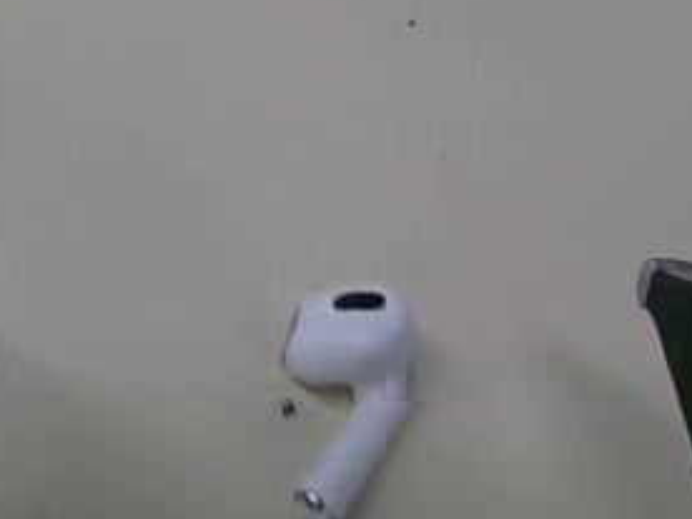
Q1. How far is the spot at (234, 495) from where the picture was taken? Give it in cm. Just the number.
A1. 12.6

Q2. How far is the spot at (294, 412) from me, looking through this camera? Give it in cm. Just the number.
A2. 13.4

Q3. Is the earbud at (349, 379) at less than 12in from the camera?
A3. Yes

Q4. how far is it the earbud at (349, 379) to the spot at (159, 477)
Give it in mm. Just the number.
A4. 29

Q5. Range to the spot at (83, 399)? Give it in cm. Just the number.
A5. 12.7

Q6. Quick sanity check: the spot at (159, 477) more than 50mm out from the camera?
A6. Yes

